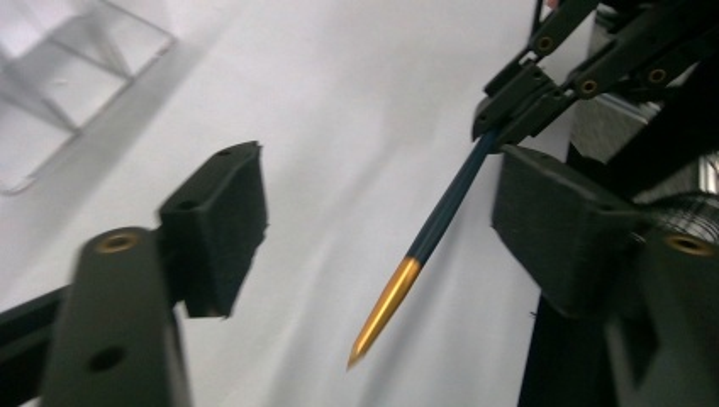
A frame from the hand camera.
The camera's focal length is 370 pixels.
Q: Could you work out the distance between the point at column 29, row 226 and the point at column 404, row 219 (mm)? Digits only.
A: 185
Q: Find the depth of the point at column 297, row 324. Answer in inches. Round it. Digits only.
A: 7
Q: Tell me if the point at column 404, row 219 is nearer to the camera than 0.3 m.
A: Yes
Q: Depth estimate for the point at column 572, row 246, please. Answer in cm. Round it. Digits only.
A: 8
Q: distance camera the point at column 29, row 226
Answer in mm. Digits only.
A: 173
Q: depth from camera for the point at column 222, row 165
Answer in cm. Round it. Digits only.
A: 9
